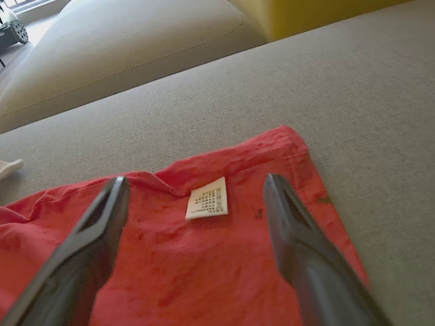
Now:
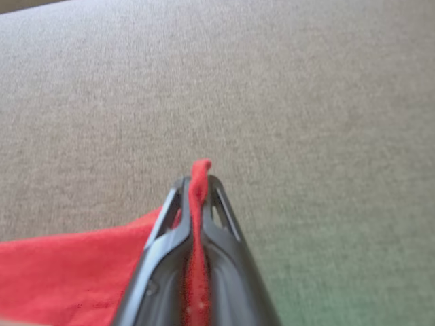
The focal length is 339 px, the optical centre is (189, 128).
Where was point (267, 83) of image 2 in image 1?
[280, 78]
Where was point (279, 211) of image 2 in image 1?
[293, 115]
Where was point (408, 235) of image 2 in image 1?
[355, 110]
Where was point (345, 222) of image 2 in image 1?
[325, 112]
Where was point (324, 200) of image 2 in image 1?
[314, 108]
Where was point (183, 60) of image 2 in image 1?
[235, 79]
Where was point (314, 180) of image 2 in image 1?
[308, 103]
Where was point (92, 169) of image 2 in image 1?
[200, 121]
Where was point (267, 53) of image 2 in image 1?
[279, 68]
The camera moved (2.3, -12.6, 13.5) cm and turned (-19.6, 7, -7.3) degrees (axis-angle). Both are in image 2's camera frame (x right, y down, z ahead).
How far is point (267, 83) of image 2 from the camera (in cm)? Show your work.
Same point in image 1: (280, 78)
Lens distortion: small
With the camera's turn undone = (280, 78) rotated by (19.6, -7, 7.3) degrees = (258, -37)
Shift in y = -37 - 83 = -120 px
Pixels from centre = -37 - 128 = -165 px
Depth = (focal length × move down - pixels from centre × move ahead) / shift = (339 × (-12.6) - (-165) × 13.5) / (-120) = (-4271.4 - (-2227.5)) / (-120) = -2043.9 / (-120) = 17.0 cm
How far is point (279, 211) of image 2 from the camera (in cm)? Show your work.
Same point in image 1: (293, 115)
Lens distortion: small
With the camera's turn undone = (293, 115) rotated by (19.6, -7, 7.3) degrees = (263, 7)
Shift in y = 7 - 211 = -204 px
Pixels from centre = 7 - 128 = -121 px
Depth = (focal length × move down - pixels from centre × move ahead) / shift = (339 × (-12.6) - (-121) × 13.5) / (-204) = (-4271.4 - (-1633.5)) / (-204) = -2637.9 / (-204) = 12.9 cm
